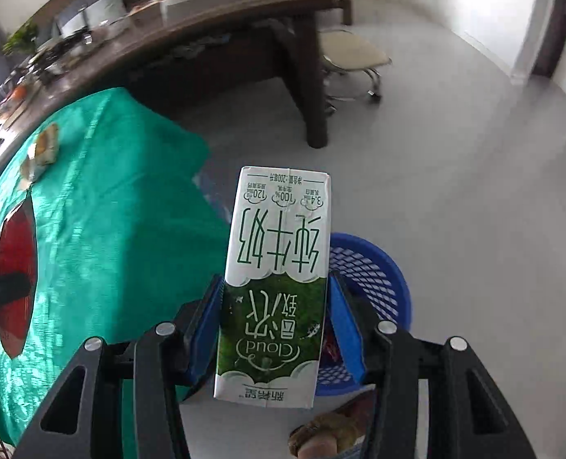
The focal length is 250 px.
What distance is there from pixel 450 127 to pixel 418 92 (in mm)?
226

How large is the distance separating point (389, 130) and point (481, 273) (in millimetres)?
571

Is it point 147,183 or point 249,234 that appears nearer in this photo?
point 249,234

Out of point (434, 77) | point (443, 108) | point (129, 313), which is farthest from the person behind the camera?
point (434, 77)

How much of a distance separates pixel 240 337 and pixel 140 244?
0.139 metres

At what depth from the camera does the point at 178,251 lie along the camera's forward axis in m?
0.211

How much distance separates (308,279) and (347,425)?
486 millimetres

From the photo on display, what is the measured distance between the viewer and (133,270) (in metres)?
0.179

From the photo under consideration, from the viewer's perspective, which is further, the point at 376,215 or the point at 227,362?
the point at 376,215

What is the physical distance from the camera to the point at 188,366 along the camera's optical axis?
0.063 metres

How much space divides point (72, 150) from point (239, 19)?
384mm

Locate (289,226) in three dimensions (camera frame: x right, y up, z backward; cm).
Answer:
(0.3, 0.1, -11.6)

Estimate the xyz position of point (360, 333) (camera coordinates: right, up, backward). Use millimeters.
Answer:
(25, -34, -75)

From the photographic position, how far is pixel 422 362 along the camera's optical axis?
6.3cm

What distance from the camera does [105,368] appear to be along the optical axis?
0.053m

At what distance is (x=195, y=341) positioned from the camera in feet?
0.238

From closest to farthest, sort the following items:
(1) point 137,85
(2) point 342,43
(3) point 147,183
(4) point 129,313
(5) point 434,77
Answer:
(4) point 129,313
(3) point 147,183
(1) point 137,85
(2) point 342,43
(5) point 434,77

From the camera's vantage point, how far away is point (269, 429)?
1.555ft

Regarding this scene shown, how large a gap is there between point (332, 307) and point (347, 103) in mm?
940

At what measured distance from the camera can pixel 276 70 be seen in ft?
2.584

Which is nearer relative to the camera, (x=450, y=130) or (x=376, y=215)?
(x=376, y=215)

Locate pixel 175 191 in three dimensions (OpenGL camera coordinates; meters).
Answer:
(-0.111, 0.038, -0.241)

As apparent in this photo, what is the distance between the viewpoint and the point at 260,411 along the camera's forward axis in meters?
0.496
